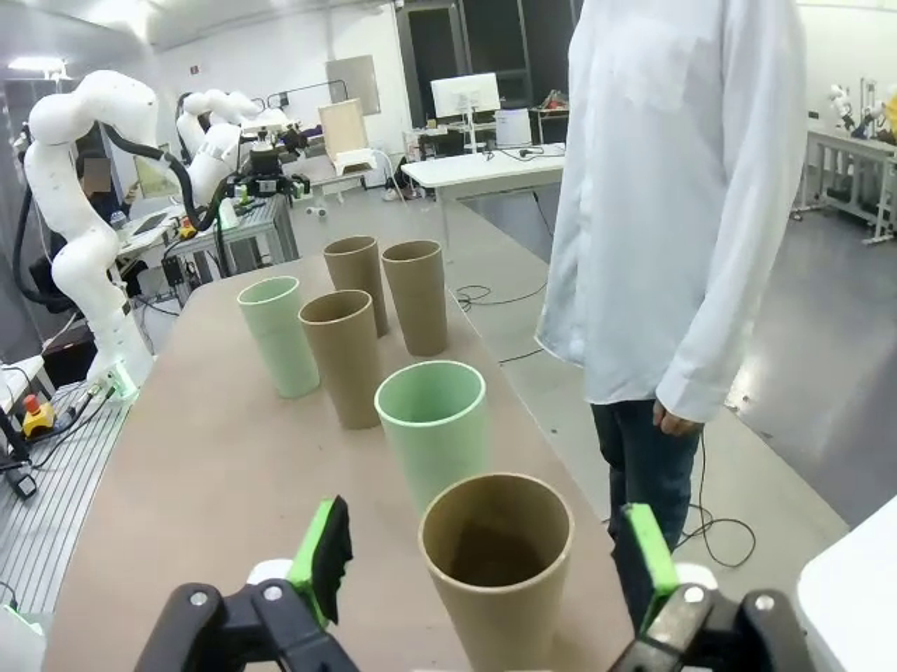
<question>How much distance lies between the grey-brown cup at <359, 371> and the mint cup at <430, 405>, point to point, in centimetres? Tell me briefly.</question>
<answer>Close to 16.1 cm.</answer>
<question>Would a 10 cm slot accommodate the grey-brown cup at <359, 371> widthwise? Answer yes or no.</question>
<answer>yes</answer>
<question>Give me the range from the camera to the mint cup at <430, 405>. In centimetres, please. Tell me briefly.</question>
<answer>The mint cup at <430, 405> sits about 44.3 cm away.</answer>
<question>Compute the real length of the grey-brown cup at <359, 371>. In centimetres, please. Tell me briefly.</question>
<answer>It's 17.0 cm long.</answer>
